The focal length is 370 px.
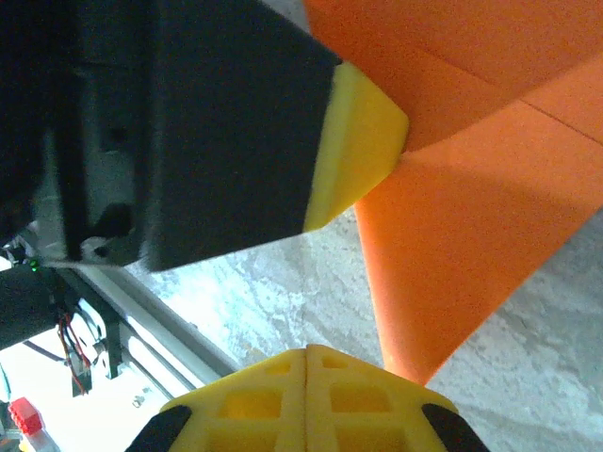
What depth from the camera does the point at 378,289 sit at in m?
0.116

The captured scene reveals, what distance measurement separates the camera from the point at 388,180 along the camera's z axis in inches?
4.15

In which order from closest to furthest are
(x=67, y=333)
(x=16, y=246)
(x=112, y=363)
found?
(x=112, y=363), (x=67, y=333), (x=16, y=246)

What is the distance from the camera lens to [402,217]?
10.5 cm

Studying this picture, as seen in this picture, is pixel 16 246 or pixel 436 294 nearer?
pixel 436 294

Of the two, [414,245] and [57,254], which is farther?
[414,245]

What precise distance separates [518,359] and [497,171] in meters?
0.052

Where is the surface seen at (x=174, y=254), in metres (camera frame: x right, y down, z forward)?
(-0.026, 0.006, 0.075)

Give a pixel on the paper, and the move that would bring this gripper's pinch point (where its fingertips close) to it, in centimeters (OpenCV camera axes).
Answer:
[471,217], offset (4.2, -3.8, 0.1)

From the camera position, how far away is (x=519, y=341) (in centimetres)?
9.7

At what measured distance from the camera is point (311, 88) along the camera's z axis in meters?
0.066

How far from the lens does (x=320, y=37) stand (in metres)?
0.107

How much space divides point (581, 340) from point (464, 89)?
67 mm

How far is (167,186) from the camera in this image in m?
0.068

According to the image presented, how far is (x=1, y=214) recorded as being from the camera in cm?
6.5

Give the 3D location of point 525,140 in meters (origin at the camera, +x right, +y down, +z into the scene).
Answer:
(0.051, -0.020, 0.083)

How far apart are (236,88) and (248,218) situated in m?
0.025

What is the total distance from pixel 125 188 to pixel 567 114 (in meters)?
0.095
